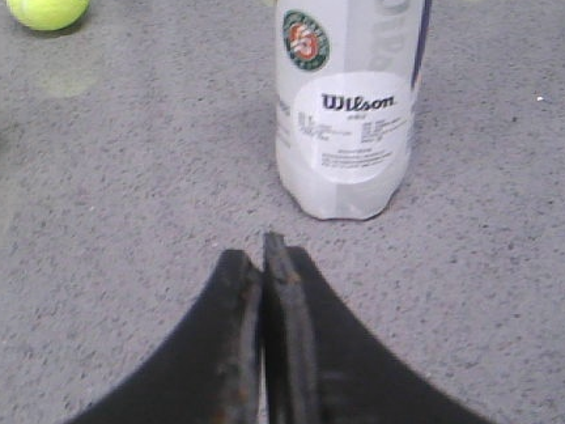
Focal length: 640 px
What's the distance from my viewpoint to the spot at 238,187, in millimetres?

roughly 383 mm

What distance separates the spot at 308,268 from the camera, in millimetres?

roughly 111 mm

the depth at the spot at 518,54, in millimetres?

roughly 480 mm

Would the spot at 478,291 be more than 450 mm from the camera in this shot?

no

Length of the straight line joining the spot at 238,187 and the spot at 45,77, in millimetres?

roughly 196 mm

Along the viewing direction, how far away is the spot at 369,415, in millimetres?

roughly 69 mm

